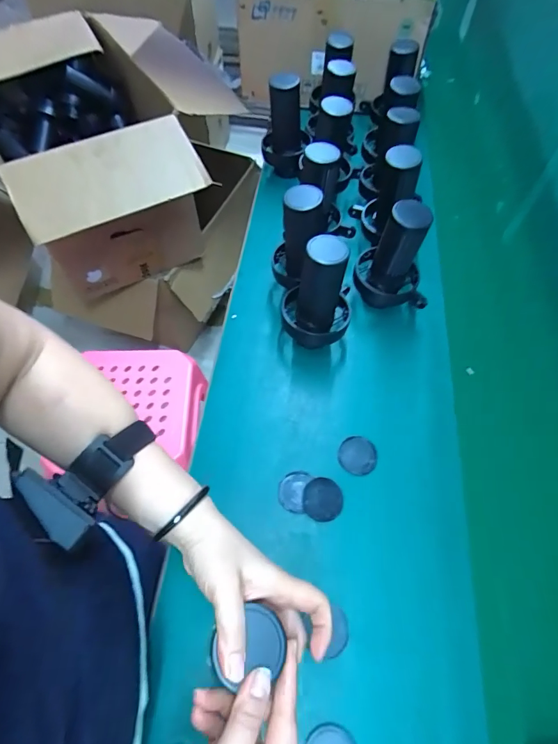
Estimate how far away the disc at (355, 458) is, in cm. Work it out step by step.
Opposite edges: (357, 436), (357, 476)
True span ≈ 5.2 cm
Span in pixels = 476 - 436 = 40 px
Focal length ≈ 400 px
Distance = focal length × true span / span in pixels = 400 × 5.2 / 40 = 52.0 cm
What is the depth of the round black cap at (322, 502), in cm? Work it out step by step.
Opposite edges: (322, 477), (322, 522)
True span ≈ 5.5 cm
Span in pixels = 522 - 477 = 45 px
Distance = focal length × true span / span in pixels = 400 × 5.5 / 45 = 48.9 cm
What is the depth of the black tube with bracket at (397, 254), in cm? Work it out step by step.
Opposite edges: (396, 202), (396, 305)
True span ≈ 15.1 cm
Span in pixels = 305 - 202 = 103 px
Distance = focal length × true span / span in pixels = 400 × 15.1 / 103 = 58.6 cm
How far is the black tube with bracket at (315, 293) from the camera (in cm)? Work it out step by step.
Opposite edges: (315, 236), (315, 348)
True span ≈ 15.5 cm
Span in pixels = 348 - 236 = 112 px
Distance = focal length × true span / span in pixels = 400 × 15.5 / 112 = 55.4 cm
